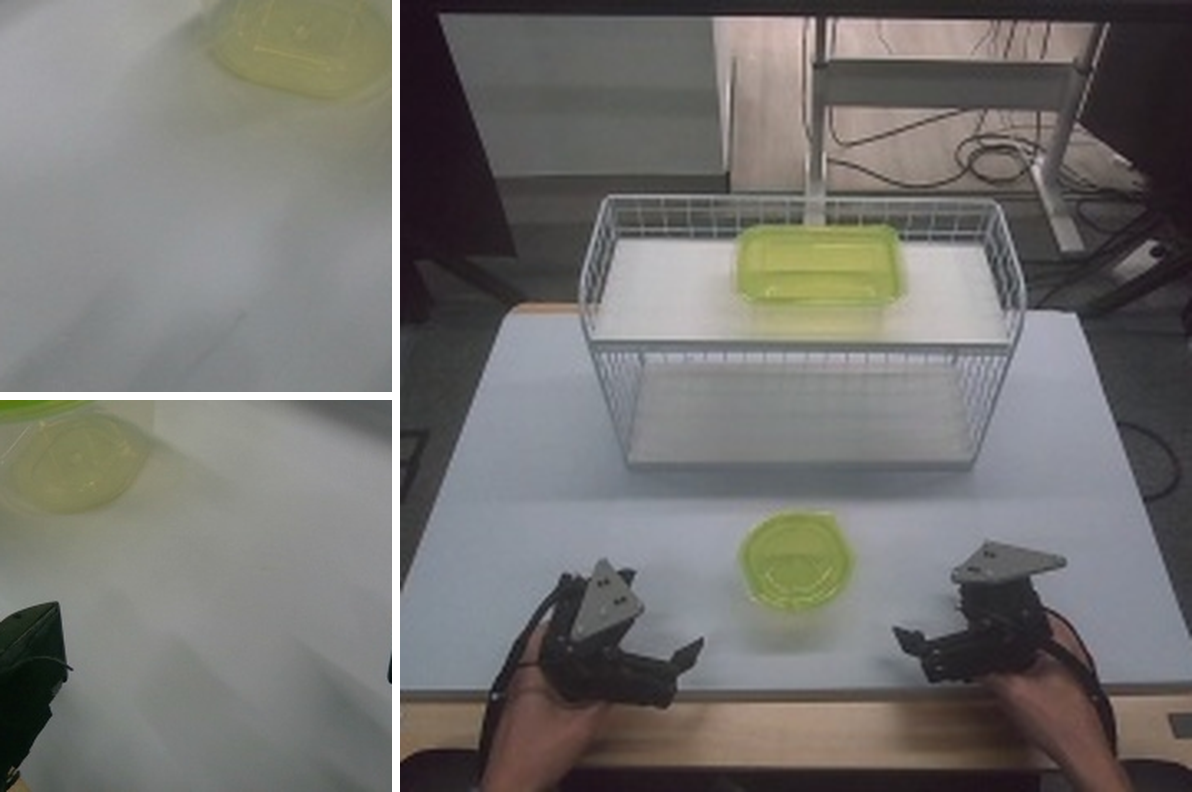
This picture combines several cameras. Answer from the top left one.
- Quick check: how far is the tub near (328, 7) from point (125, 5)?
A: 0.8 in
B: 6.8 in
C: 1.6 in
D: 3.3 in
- D
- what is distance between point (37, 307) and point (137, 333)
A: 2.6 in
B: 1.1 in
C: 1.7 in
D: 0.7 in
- B
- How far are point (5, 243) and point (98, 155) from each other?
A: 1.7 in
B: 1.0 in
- A
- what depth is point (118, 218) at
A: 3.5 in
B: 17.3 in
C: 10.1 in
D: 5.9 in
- D
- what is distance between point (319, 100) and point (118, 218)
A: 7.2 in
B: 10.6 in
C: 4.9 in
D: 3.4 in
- D
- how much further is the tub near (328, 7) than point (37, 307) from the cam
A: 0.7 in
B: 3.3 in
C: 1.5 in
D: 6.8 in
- B
